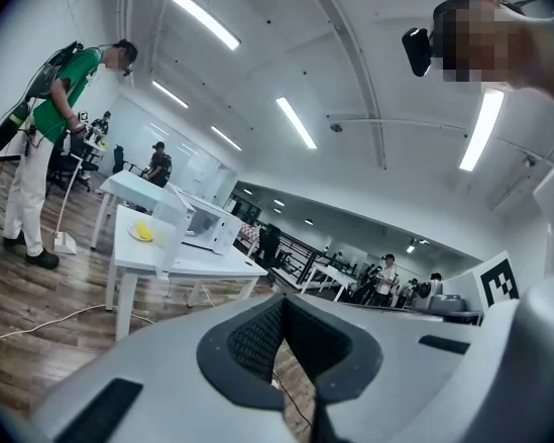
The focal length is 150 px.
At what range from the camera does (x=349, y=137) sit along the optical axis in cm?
290.4

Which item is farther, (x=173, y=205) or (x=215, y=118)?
(x=215, y=118)

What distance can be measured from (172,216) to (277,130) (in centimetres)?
464.3

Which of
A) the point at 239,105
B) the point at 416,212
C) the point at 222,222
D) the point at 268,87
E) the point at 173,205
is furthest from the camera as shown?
the point at 239,105

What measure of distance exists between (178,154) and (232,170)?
2200 mm

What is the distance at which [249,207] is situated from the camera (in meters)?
5.87

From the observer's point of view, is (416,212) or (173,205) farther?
(416,212)

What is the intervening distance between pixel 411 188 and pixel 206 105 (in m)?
6.41

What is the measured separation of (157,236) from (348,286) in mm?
3209

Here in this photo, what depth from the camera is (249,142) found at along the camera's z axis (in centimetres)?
577.6

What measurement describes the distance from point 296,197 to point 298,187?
292 mm

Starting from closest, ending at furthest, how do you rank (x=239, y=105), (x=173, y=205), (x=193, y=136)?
(x=173, y=205), (x=239, y=105), (x=193, y=136)

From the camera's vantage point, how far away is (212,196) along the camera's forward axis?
5.85m

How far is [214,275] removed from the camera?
70.2 cm

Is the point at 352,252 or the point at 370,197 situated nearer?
the point at 370,197

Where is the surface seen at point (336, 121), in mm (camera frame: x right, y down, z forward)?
(907, -1549, 2002)

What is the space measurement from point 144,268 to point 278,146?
5.33 m

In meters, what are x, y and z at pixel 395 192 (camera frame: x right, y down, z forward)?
(2.491, -0.621, 2.689)

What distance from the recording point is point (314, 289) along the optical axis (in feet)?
12.74

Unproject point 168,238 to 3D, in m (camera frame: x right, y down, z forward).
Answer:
(-0.341, 0.054, 0.421)

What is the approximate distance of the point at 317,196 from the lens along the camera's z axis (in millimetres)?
3784

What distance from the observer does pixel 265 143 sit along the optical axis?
5232mm

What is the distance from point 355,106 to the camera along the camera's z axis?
215.5cm
